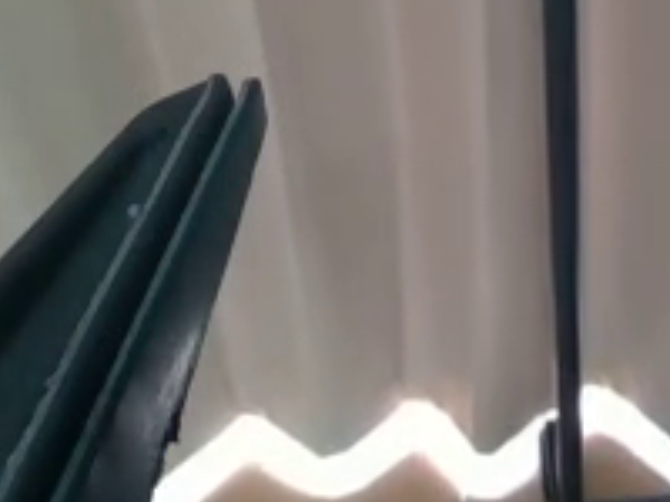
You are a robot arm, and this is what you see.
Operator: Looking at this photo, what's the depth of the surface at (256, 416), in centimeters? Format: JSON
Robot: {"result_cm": 124.3}
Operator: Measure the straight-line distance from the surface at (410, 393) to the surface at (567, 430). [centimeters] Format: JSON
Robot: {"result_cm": 32.2}
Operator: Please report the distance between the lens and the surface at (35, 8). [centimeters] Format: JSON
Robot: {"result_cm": 89.6}
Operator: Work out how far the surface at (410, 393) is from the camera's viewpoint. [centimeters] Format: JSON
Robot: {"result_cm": 120.7}
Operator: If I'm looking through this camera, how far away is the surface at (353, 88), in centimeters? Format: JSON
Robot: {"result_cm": 92.0}
